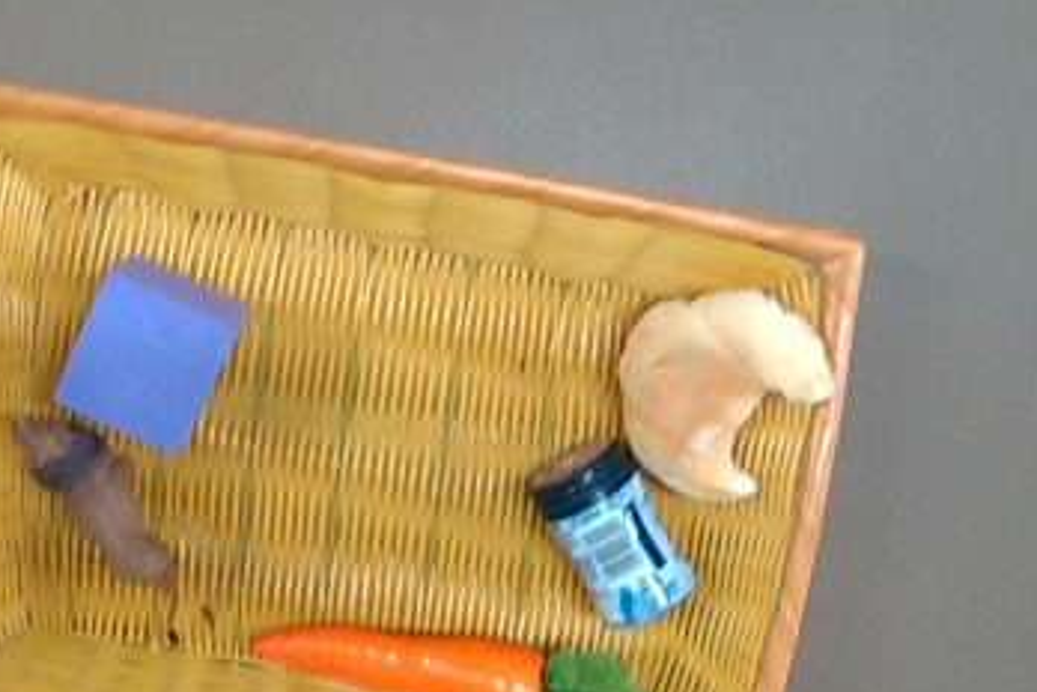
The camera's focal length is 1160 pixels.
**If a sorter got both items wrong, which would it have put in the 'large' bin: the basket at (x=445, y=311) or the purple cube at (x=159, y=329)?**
The purple cube.

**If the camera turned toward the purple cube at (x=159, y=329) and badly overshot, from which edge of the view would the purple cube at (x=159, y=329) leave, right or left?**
Right.

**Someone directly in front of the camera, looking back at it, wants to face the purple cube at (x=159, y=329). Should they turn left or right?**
Right.

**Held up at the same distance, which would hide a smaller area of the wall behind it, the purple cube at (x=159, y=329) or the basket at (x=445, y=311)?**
The purple cube.

